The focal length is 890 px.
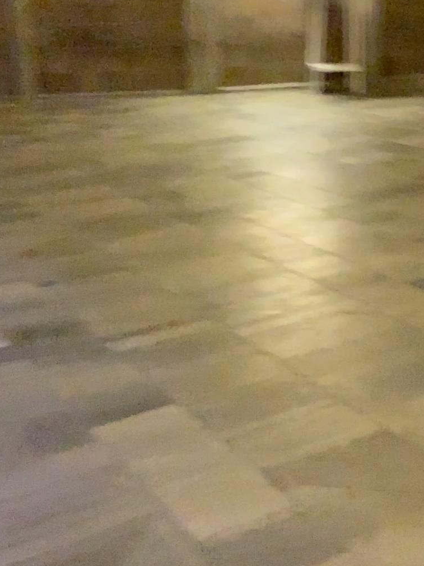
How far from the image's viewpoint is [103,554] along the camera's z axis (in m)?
2.19

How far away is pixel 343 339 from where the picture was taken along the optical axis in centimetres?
331

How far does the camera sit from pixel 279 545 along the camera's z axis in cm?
219

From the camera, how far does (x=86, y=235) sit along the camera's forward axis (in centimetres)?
469

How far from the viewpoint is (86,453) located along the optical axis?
8.64ft

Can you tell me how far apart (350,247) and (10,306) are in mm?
1631

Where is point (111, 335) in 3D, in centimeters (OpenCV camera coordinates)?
(-38, 20, 344)

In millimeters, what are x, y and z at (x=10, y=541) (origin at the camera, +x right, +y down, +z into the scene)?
(-498, 639, 2254)

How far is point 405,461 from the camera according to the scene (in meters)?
2.51

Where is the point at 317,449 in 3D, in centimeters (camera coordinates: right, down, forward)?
(30, 48, 260)

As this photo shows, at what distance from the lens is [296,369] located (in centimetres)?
310

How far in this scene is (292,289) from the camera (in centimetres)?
381

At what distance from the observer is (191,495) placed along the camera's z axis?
2409 millimetres
